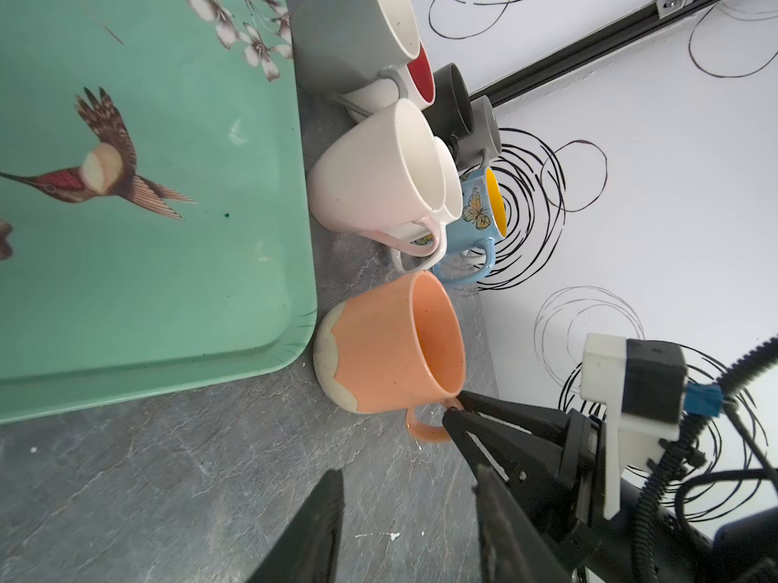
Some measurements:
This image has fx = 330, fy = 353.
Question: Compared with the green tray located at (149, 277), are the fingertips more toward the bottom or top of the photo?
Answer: bottom

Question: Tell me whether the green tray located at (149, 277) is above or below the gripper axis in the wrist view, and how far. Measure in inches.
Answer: up by 0.8

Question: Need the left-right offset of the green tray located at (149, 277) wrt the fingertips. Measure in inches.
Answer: left by 5.2

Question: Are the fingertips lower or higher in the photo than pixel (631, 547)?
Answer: higher

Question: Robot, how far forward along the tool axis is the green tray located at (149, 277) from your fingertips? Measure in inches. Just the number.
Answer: 3.5

